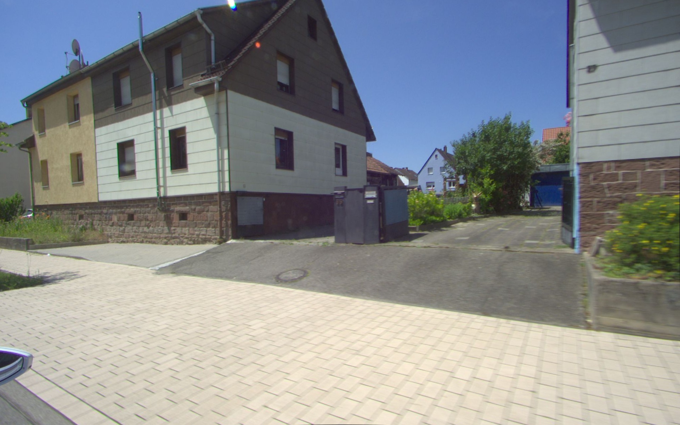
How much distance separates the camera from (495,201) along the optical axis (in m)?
16.1

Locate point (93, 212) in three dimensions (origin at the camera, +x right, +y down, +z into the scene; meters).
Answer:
(-11.88, -0.31, 16.73)

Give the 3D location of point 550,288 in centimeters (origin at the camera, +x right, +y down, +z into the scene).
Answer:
(314, 99, 518)

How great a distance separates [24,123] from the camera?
1111 inches

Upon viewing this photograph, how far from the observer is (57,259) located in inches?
436

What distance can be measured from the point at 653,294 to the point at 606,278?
42 cm

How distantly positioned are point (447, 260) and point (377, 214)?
2.26 m

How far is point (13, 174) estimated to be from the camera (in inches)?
1089

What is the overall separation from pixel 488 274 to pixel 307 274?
3.41m

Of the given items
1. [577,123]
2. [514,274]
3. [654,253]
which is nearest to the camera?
[654,253]

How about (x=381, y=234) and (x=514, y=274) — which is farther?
(x=381, y=234)

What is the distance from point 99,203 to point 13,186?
18.7 meters

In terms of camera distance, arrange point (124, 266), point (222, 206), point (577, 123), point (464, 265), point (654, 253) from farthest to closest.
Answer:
point (222, 206) > point (124, 266) > point (577, 123) > point (464, 265) > point (654, 253)

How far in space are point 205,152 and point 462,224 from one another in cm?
909

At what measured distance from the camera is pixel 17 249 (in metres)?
14.3

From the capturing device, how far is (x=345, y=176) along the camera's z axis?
16850mm

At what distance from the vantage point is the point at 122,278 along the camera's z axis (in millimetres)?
7864

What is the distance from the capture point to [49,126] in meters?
19.0

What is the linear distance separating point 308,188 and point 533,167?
12.6 m

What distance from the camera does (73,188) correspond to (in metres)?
17.7

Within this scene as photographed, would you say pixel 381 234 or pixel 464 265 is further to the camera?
pixel 381 234

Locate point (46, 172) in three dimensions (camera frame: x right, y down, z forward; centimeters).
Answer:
(-1678, -255, 1983)

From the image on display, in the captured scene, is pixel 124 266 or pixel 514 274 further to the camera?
pixel 124 266
